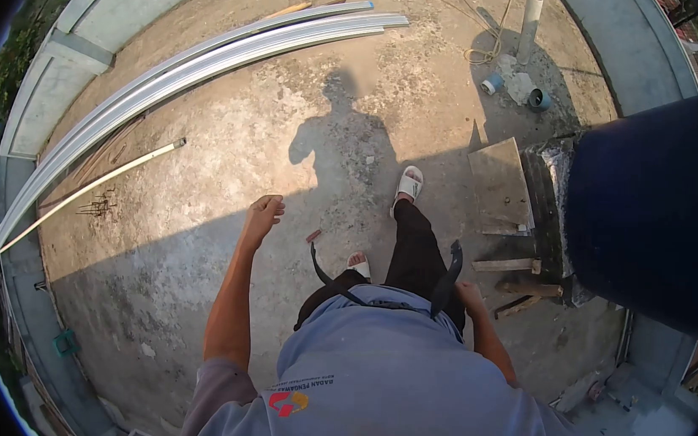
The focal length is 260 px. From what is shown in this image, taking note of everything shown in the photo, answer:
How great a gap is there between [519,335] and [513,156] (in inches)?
43.69

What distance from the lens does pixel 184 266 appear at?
4.519ft

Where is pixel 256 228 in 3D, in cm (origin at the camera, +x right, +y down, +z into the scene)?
(-19.1, 2.2, 51.1)

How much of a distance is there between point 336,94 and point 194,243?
1179 mm

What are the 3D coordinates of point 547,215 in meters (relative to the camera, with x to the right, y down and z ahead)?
(0.832, -0.009, 0.860)

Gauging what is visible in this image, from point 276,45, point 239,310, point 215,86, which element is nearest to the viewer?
point 239,310

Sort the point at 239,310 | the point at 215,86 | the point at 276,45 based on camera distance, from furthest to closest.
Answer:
the point at 215,86 > the point at 276,45 > the point at 239,310

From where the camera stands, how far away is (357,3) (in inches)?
49.92

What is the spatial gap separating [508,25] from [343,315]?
197.4 centimetres

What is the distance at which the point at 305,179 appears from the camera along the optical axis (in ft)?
4.30

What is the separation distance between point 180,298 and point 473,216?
6.131 feet

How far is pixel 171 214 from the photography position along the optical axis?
53.81 inches

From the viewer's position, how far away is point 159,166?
1365 mm

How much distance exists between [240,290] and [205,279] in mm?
1168

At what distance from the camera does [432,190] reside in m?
1.28

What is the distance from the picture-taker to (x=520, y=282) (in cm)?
114.6

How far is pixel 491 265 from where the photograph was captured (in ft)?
3.77

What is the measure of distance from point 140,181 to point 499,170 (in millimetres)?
2223

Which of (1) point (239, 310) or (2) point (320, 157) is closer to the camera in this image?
(1) point (239, 310)

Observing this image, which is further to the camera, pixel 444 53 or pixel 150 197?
pixel 150 197

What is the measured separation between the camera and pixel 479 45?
119.8cm

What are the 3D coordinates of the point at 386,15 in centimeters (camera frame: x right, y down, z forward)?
(21.3, -122.2, 120.2)

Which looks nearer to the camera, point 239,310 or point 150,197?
point 239,310
